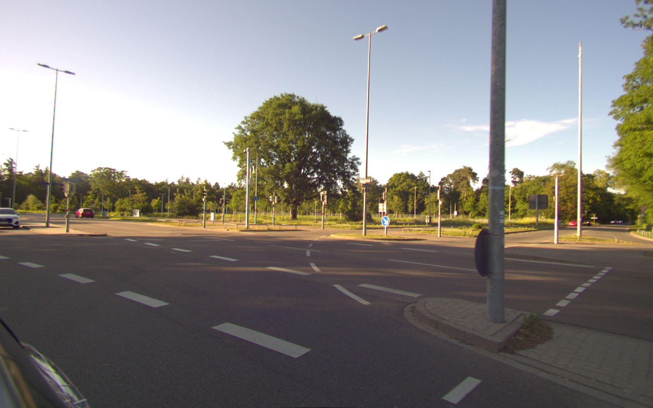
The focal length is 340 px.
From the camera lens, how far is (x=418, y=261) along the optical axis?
10.0 meters

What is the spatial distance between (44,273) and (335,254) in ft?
25.8

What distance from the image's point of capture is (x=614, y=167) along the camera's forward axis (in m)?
47.7

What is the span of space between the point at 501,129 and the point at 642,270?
8328 mm

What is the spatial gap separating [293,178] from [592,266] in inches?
1582

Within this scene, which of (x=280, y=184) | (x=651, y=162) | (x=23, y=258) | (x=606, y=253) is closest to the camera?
(x=23, y=258)

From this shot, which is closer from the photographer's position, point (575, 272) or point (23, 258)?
point (575, 272)

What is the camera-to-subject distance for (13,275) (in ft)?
24.8

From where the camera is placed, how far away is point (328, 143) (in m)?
48.9

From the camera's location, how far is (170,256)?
10.8m

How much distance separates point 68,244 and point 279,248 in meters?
9.07

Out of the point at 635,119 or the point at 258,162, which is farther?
the point at 258,162

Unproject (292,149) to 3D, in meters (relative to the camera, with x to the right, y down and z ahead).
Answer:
(-3.90, -7.13, 46.57)

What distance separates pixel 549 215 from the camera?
77938 mm

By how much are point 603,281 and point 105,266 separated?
11856 millimetres

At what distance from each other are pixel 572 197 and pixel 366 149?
260 feet

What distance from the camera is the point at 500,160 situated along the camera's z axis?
13.7 feet

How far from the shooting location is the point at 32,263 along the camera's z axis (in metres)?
9.39

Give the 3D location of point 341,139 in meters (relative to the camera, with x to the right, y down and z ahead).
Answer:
(3.00, -9.40, 51.46)

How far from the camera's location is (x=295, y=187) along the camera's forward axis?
161 feet

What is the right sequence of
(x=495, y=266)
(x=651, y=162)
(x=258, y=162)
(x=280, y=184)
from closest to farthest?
1. (x=495, y=266)
2. (x=651, y=162)
3. (x=258, y=162)
4. (x=280, y=184)

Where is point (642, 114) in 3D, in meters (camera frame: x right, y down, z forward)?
(32.60, -8.77, 34.41)
